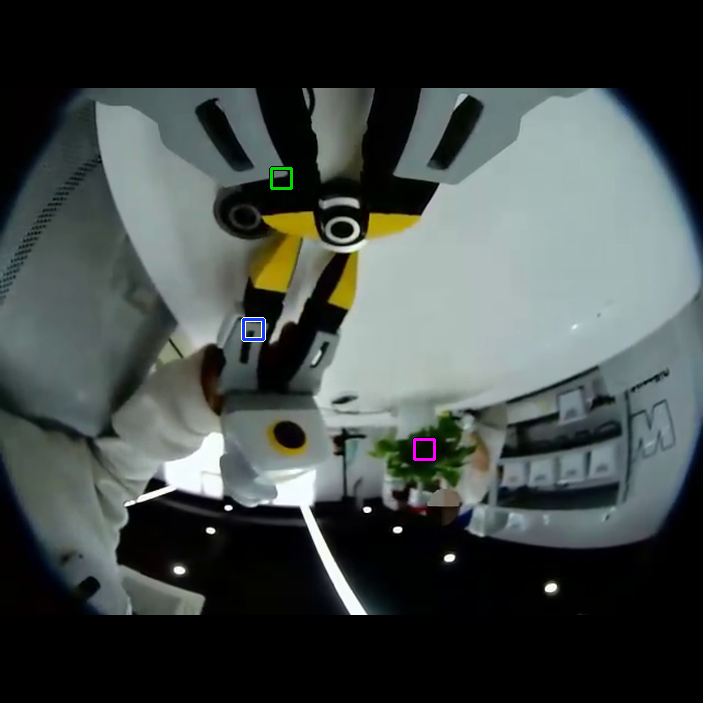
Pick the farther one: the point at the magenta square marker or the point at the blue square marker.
the point at the magenta square marker

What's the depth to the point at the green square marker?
61 millimetres

